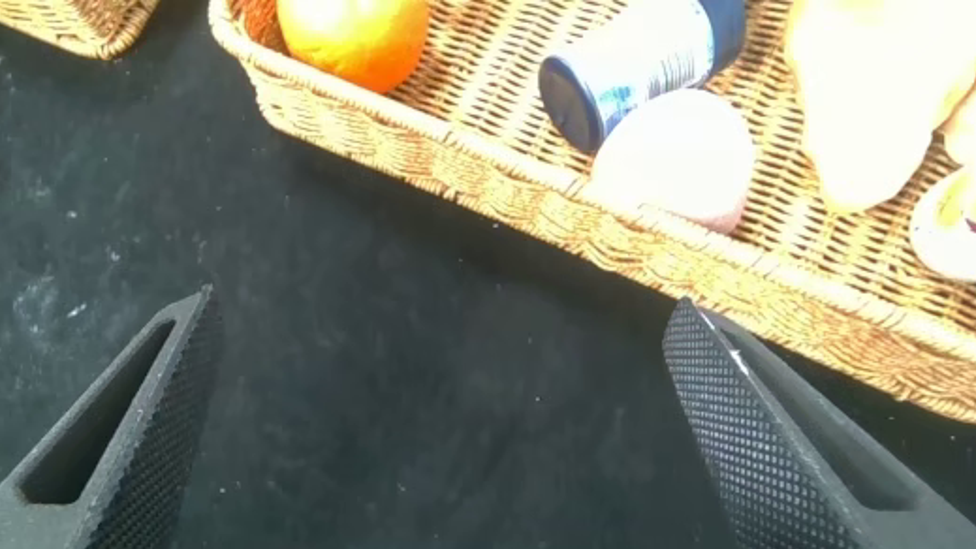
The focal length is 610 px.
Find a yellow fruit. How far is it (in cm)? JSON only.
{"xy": [358, 38], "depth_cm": 27.2}
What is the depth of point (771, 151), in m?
0.295
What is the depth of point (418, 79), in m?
0.326
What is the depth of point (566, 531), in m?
0.275
